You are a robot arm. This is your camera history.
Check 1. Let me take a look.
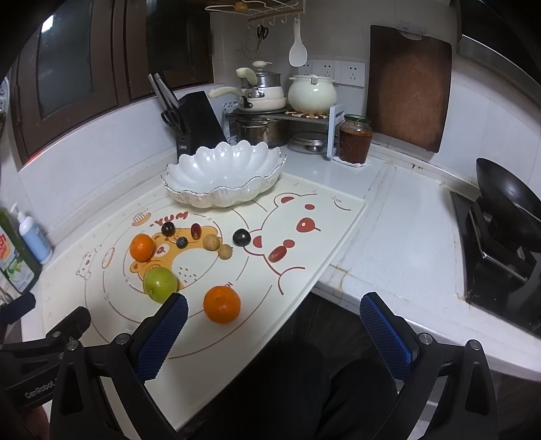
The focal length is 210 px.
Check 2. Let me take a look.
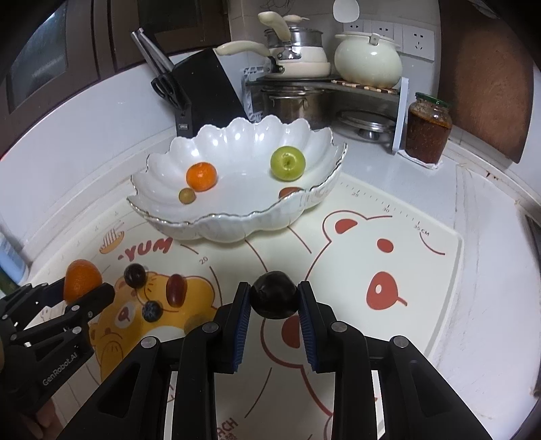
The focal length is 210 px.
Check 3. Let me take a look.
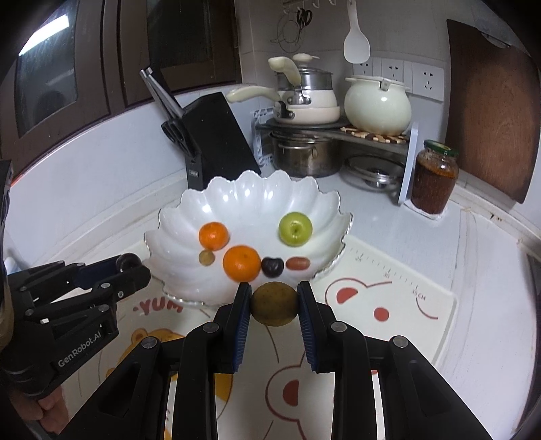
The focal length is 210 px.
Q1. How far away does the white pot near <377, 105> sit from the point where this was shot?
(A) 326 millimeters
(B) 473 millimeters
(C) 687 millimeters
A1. A

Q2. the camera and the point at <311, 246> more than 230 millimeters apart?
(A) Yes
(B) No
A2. A

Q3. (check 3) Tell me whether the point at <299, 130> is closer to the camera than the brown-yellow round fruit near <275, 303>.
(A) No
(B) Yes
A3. A

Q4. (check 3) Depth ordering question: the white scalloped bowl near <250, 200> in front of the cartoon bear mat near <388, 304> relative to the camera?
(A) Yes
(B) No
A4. B

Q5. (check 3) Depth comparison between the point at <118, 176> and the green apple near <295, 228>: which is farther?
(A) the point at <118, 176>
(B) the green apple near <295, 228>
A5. A

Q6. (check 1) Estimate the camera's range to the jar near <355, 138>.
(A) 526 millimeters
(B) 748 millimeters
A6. A

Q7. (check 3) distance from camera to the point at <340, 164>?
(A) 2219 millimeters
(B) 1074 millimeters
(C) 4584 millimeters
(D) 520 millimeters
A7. D

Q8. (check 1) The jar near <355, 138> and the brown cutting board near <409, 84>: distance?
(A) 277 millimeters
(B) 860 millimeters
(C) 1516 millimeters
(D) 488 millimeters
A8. A

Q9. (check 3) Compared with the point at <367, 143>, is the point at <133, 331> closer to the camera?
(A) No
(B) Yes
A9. B

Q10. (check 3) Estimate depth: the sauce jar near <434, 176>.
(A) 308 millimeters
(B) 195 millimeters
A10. A

